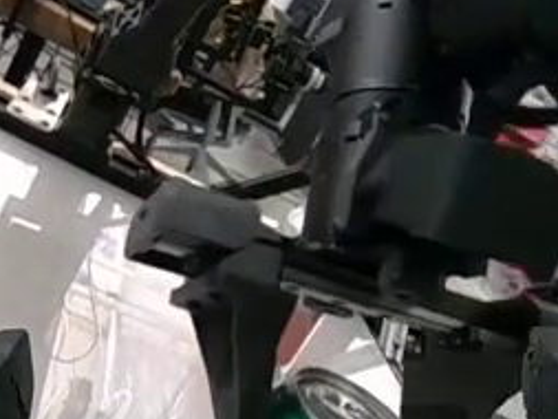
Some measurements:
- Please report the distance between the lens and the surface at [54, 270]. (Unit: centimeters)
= 52
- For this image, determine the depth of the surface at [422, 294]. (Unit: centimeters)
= 25
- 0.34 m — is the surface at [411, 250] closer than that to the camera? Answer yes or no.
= Yes
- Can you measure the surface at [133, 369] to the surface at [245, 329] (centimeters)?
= 25
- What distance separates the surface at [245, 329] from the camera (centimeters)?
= 23
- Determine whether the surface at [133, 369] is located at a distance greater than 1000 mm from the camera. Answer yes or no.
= No
